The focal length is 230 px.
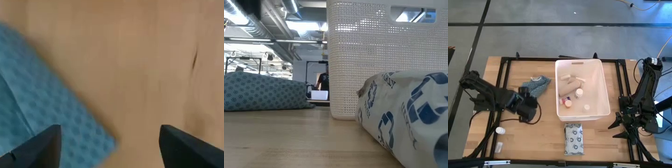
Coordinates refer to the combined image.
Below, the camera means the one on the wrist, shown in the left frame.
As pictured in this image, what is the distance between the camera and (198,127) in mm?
300

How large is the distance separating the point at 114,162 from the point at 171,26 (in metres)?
0.199

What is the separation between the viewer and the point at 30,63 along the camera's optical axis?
1.046ft

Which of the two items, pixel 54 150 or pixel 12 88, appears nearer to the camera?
pixel 54 150

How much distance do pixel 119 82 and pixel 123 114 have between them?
1.76 inches

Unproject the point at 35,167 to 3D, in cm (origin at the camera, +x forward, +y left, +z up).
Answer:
(6.6, 2.4, -2.6)

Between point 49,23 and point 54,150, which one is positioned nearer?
point 54,150

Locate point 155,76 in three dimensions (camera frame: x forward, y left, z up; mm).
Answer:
(308, -55, 10)

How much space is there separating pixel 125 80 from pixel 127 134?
0.075 m

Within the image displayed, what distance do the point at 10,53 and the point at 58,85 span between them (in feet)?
0.270

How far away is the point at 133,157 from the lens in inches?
12.38

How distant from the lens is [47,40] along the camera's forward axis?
334mm

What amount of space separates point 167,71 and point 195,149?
0.765ft

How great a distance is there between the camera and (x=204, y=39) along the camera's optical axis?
0.298m

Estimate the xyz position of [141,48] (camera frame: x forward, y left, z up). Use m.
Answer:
(0.311, -0.038, 0.047)

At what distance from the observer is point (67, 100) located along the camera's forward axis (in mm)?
312

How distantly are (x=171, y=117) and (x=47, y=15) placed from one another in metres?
0.229

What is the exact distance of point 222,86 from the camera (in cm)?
29.5

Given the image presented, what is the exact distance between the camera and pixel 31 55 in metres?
0.324

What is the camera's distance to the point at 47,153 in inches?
3.11

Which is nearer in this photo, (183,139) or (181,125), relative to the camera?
(183,139)
